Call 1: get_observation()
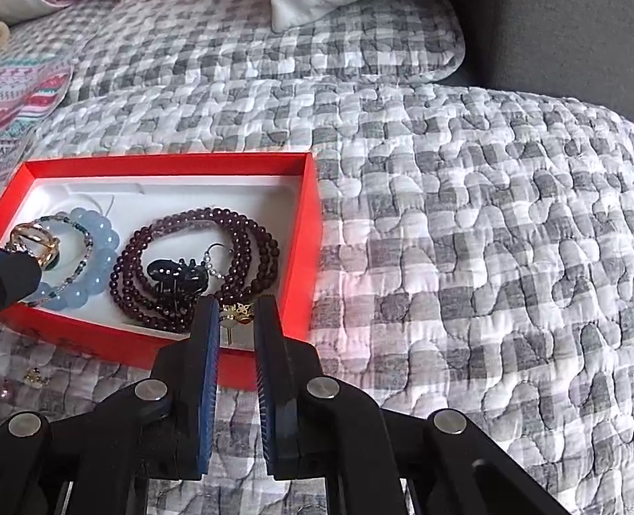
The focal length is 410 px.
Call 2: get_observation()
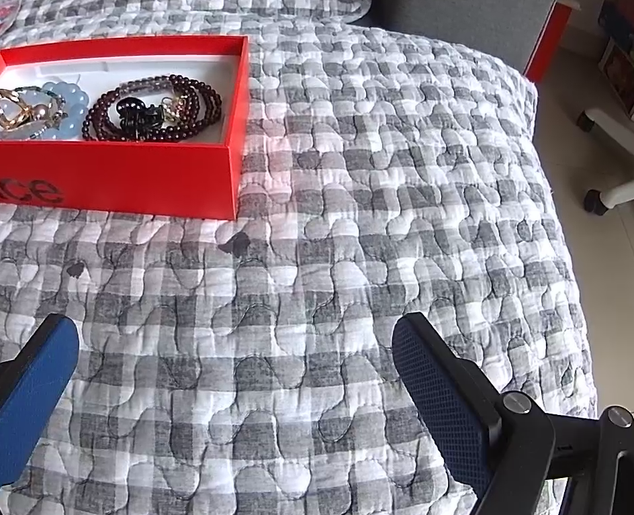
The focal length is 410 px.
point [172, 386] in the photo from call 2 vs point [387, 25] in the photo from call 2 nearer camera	Point [172, 386] in the photo from call 2.
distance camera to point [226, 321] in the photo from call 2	7.5 inches.
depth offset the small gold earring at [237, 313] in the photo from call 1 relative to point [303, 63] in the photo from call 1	-7.4 inches.
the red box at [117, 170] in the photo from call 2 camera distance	7.1 inches.
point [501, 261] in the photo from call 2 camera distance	9.1 inches.
